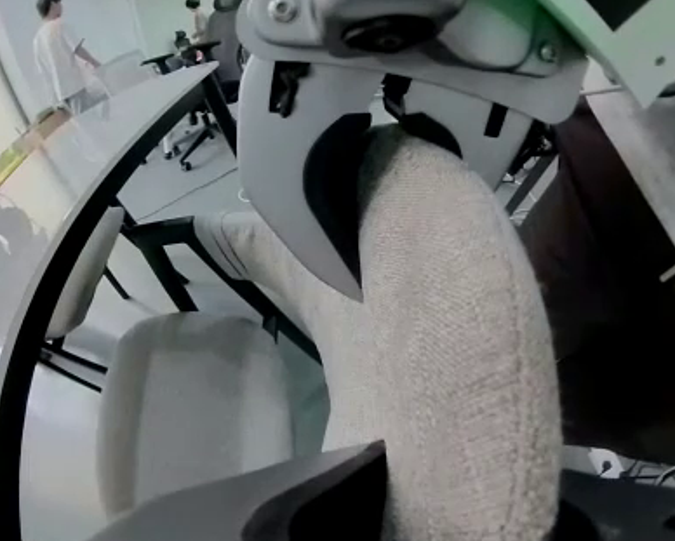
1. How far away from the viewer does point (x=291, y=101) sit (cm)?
Around 8.8 centimeters.
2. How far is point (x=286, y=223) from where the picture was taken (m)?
Around 0.118 meters.
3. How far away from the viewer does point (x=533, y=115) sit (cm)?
Around 7.7 centimeters.
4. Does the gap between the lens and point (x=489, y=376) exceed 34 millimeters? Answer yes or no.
Yes.
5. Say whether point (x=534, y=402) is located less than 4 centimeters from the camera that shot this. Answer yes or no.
No.
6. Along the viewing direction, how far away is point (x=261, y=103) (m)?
Around 0.088 meters.
